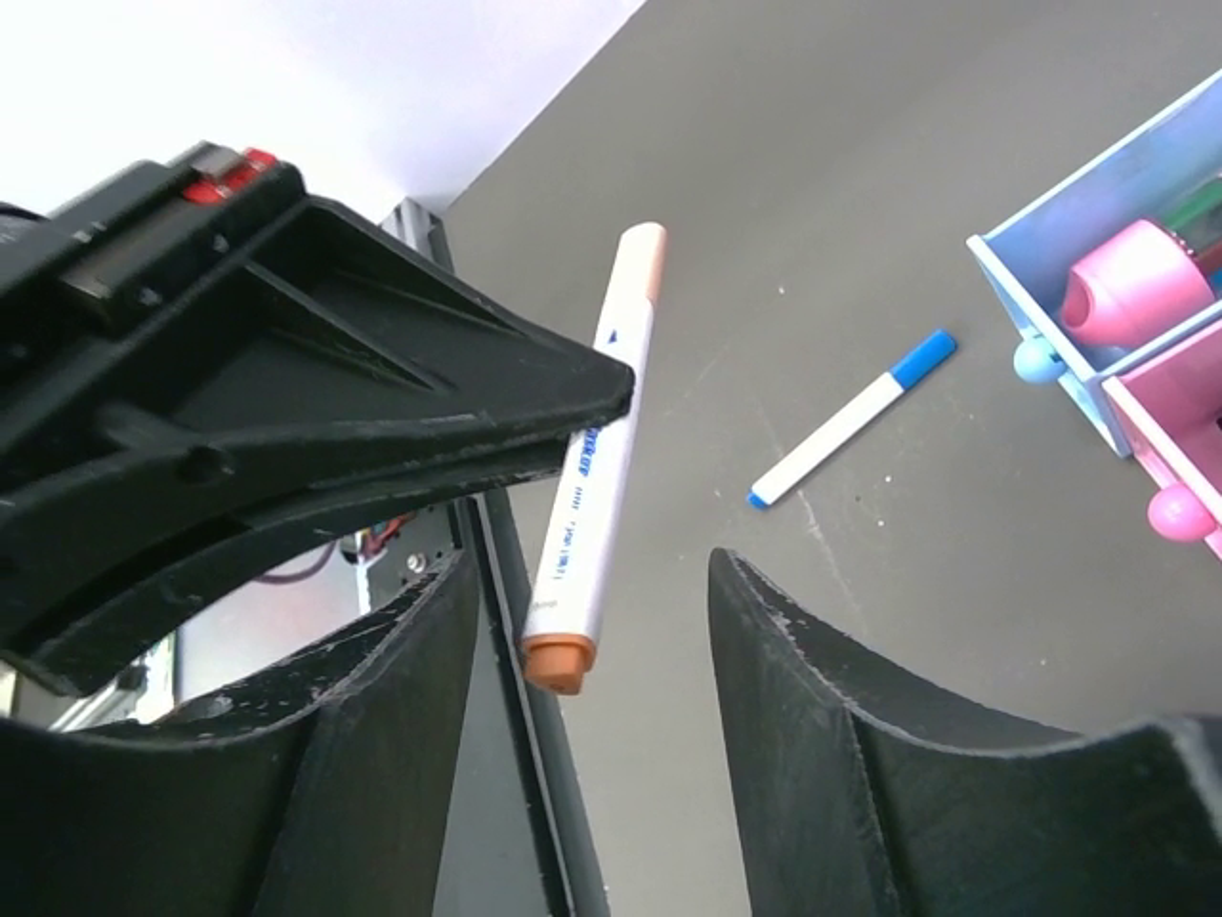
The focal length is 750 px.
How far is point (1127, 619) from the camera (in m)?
0.277
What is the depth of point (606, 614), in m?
0.435
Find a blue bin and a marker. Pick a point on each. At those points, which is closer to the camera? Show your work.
Blue bin: pixel (1028, 256), depth ≈ 28.7 cm
Marker: pixel (940, 344), depth ≈ 34.6 cm
Depths: 28.7 < 34.6
Closer: blue bin
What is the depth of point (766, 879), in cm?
9.5
